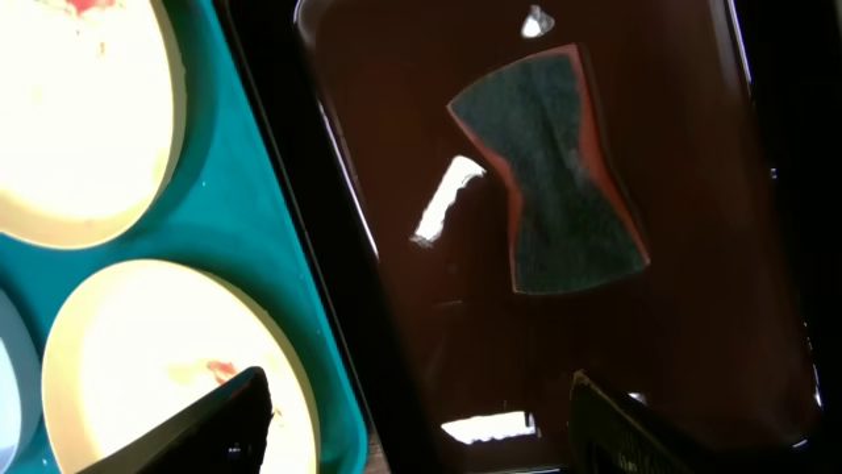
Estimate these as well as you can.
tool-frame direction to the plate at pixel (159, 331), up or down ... down
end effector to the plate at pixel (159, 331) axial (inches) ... 5.0
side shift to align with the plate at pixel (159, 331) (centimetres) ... left 15.0
